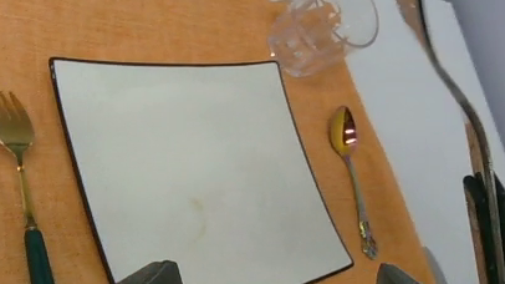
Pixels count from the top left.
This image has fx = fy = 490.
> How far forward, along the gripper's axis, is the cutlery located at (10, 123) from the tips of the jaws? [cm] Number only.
16.4
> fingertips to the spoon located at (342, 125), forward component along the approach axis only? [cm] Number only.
31.9
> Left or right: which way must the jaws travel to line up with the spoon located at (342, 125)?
right
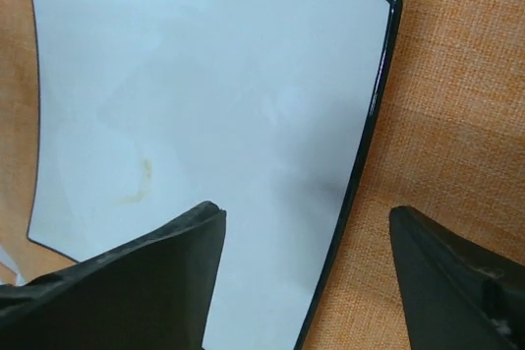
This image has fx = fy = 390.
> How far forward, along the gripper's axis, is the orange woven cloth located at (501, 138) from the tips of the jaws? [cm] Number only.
1.9
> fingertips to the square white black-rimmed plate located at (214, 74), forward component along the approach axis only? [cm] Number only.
7.3
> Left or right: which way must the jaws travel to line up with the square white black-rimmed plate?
left
